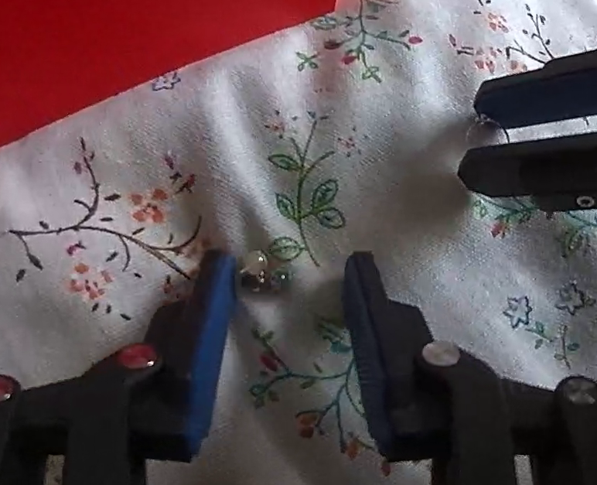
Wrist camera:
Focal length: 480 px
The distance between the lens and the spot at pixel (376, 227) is 12.9 centimeters.
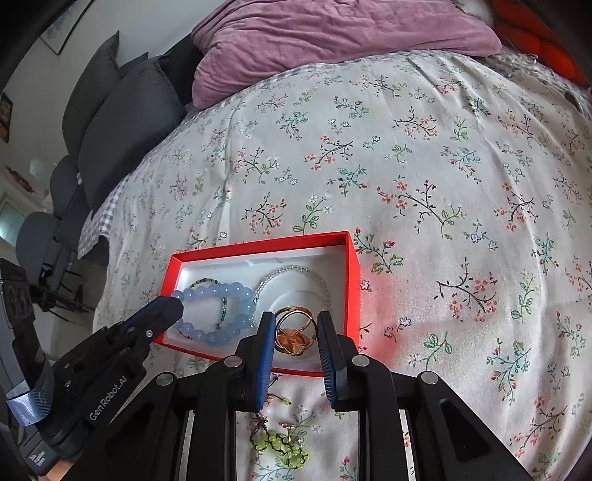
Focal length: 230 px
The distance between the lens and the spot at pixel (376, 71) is 24.2 centimeters.
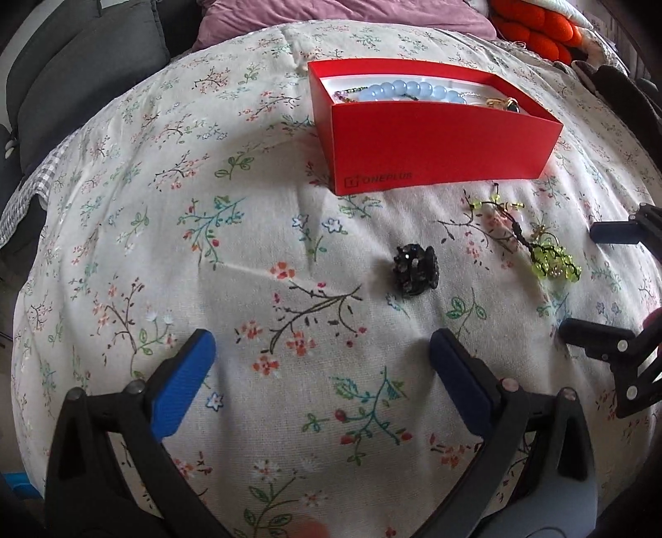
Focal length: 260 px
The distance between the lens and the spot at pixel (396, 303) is 10.8 centimeters.
